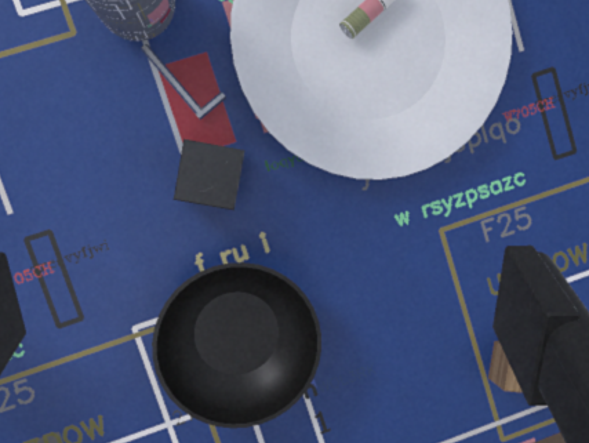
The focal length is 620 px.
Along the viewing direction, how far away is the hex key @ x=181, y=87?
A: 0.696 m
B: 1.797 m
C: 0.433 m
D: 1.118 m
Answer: C
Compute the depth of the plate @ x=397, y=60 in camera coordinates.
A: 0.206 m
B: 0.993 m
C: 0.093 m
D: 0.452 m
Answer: D
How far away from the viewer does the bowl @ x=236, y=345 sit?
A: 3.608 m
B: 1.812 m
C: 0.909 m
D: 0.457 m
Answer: D
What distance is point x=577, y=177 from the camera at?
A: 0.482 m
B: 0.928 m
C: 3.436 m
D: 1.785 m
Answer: A
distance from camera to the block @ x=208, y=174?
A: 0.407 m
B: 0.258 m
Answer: A
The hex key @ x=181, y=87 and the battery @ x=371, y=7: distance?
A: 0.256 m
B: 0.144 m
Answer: B
